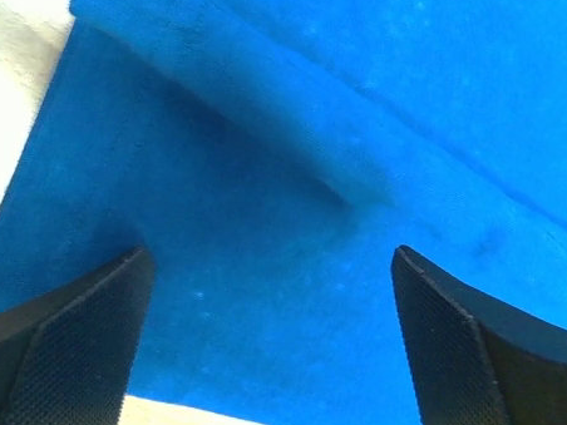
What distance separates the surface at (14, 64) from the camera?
12.7 cm.
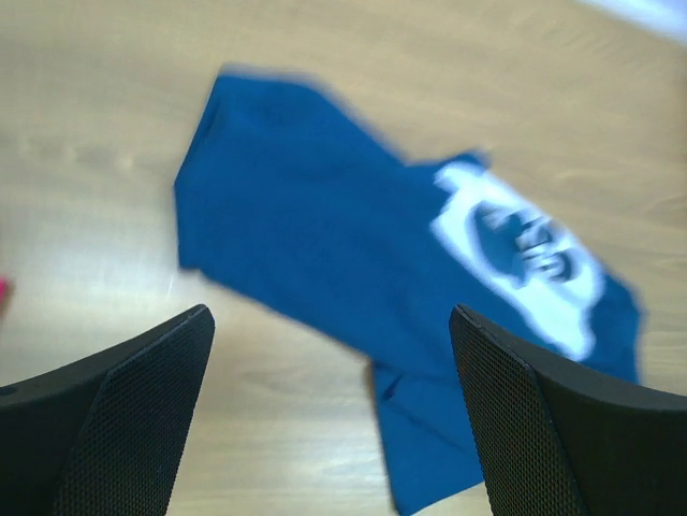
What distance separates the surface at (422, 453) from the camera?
34.4 cm.
